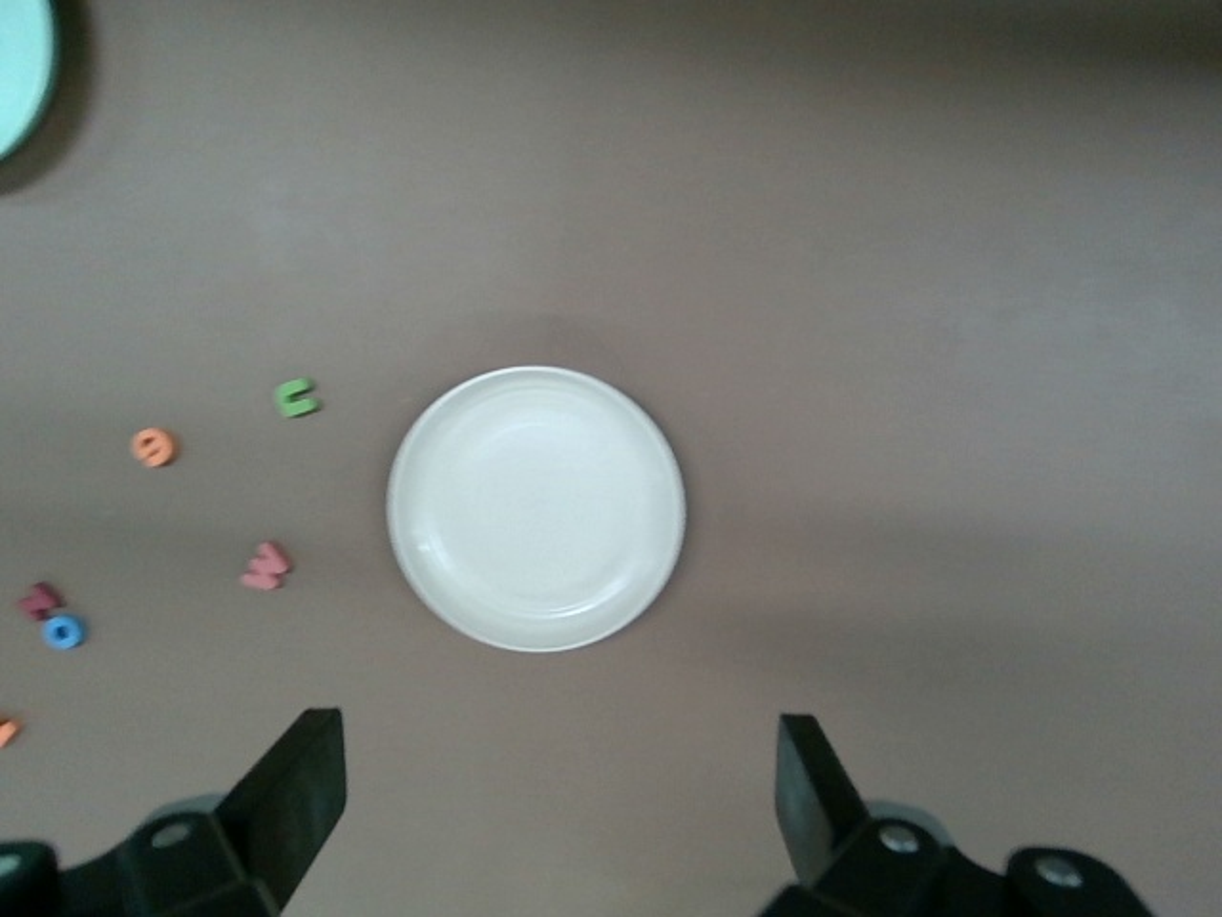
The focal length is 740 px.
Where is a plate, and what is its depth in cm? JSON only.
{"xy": [537, 511], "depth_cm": 52.1}
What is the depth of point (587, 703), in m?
0.547
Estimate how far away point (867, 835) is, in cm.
10.6
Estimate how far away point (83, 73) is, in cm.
49.4
